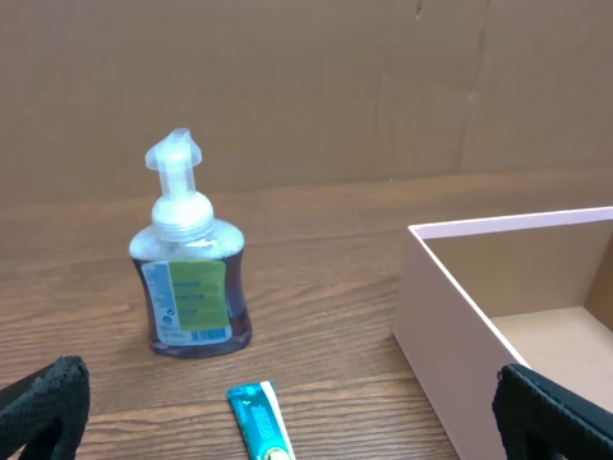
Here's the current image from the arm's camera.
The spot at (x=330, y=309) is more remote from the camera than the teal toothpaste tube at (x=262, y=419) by 0.115 m.
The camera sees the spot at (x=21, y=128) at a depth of 0.521 m.
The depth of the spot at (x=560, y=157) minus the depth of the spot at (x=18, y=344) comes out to 0.364 m.
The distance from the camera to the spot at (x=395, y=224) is 0.526 m.
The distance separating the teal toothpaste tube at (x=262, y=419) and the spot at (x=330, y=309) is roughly 0.135 m.
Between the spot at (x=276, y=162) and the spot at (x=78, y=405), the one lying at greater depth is the spot at (x=276, y=162).
